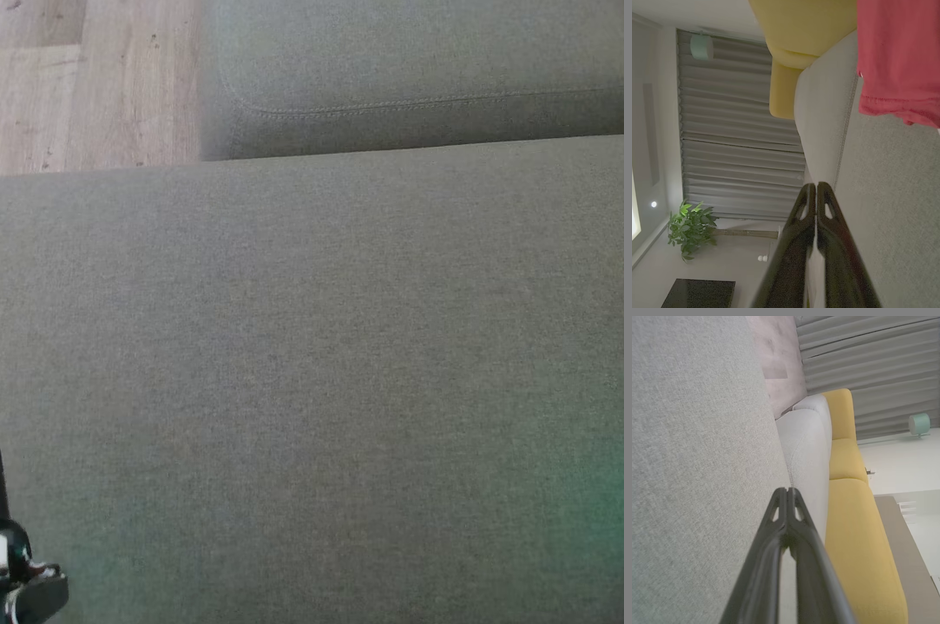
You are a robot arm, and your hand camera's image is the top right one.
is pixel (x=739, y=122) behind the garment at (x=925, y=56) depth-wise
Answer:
Yes
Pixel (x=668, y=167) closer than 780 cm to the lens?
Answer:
Yes
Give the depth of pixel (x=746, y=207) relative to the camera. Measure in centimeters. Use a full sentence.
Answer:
From where the picture was taken, pixel (x=746, y=207) is about 423.0 cm away.
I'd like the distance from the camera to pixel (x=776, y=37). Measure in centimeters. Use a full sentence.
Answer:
Pixel (x=776, y=37) appears at a camera distance of 118.3 cm.
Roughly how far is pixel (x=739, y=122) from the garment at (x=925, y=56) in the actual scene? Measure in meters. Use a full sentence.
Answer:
The distance from pixel (x=739, y=122) to the garment at (x=925, y=56) is 3.782 m.
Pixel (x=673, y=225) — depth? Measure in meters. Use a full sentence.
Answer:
Pixel (x=673, y=225) has a depth from the camera of 3.382 m.
